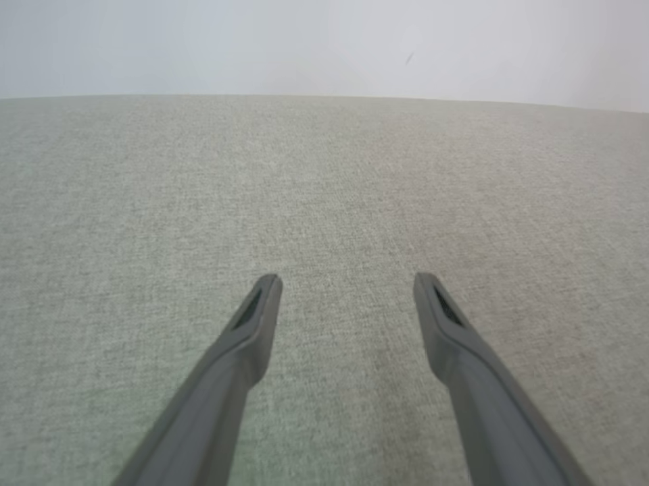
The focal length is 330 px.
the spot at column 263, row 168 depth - 0.201 metres
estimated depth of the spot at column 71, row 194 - 0.174 metres
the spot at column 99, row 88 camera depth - 0.461 metres
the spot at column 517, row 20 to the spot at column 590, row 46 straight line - 0.176 metres
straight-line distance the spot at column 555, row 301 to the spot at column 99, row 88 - 0.570 metres
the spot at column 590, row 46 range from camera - 0.568 metres
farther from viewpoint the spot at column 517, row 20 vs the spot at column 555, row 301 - the spot at column 517, row 20
